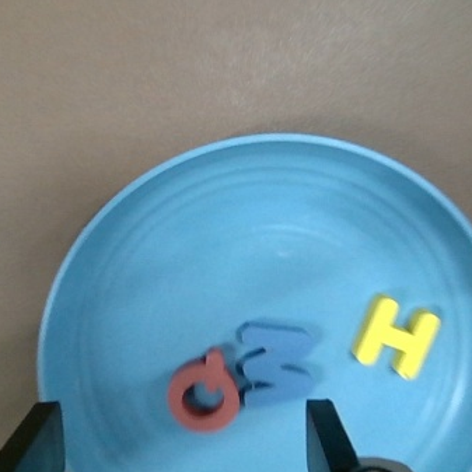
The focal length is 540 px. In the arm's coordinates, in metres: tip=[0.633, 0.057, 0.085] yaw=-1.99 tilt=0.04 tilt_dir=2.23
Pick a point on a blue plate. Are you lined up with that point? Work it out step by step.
Blue plate: at (290, 228)
Spot straight below the gripper: (197, 329)
Error right in the picture ~ 0.041 m
Error up in the picture ~ 0.045 m
Picture right, in the arm's axes = (cos(yaw), sin(yaw)) = (cos(-1.99), sin(-1.99)) = (-0.407, -0.913)
Picture up, in the arm's axes = (-sin(yaw), cos(yaw)) = (0.913, -0.407)
Move = error right * picture right + error up * picture up = 0.041 * (-0.407, -0.913) + 0.045 * (0.913, -0.407) = (0.024, -0.056) m
Goal = tip + move = (0.633, 0.057) + (0.024, -0.056) = (0.657, 0.001) m
Length of the move = sqrt(0.024**2 + (-0.056)**2) = 0.061 m
Lined up (within 0.02 m)? 0.061 >= 0.02, so no
